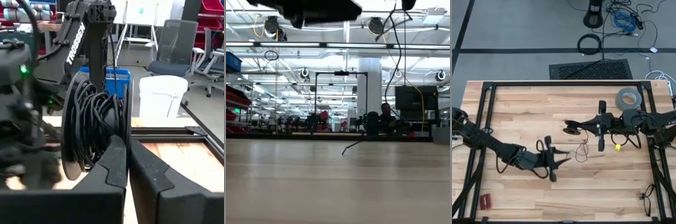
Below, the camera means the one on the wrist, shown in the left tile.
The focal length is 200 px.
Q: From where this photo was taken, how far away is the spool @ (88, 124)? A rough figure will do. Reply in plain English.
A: About 13 cm.
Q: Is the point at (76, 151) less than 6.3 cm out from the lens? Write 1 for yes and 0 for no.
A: 0
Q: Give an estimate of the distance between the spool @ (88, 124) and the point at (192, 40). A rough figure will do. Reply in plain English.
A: roughly 296 cm
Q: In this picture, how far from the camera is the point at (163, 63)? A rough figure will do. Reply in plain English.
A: The depth is 282 cm.
